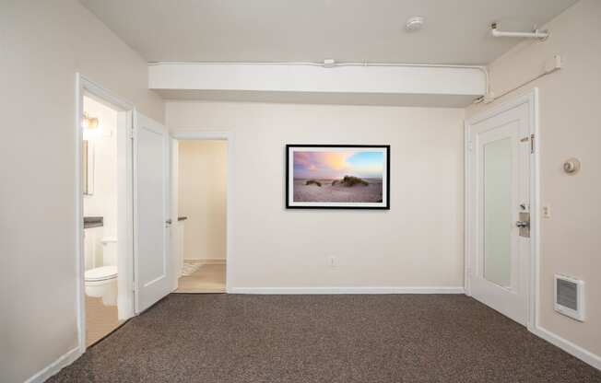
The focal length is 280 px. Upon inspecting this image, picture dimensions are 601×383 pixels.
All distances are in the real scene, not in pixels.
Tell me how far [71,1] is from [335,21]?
2.02 meters

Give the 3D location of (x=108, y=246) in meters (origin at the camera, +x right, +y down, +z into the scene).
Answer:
(-2.34, 0.67, 3.43)

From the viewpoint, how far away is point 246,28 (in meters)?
2.51

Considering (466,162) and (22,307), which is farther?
(466,162)

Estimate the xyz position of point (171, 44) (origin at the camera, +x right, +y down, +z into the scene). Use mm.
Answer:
(-1271, -1453, 2789)

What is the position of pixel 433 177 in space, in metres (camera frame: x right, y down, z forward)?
(1.71, -0.18, 3.61)

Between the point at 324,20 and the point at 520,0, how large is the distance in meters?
1.49

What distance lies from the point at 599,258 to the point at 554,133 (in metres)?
1.02

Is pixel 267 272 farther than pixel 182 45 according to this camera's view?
Yes

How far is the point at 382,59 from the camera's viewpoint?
3047 mm

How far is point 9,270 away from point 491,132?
4187 millimetres

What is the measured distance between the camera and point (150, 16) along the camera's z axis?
2.35 meters

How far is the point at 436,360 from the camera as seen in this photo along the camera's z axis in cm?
208

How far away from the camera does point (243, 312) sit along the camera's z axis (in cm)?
292

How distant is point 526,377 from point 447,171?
231cm

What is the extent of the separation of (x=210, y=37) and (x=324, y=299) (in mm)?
3022

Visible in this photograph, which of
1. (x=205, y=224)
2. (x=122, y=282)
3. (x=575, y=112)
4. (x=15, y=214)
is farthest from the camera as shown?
(x=205, y=224)

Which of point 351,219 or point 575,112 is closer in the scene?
point 575,112

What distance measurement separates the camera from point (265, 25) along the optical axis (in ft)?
8.07

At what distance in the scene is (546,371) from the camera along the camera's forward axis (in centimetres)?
196

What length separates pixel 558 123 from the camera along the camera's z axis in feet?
7.59

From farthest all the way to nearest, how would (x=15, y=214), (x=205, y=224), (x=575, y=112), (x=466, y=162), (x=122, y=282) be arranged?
1. (x=205, y=224)
2. (x=466, y=162)
3. (x=122, y=282)
4. (x=575, y=112)
5. (x=15, y=214)

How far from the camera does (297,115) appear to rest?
11.7ft
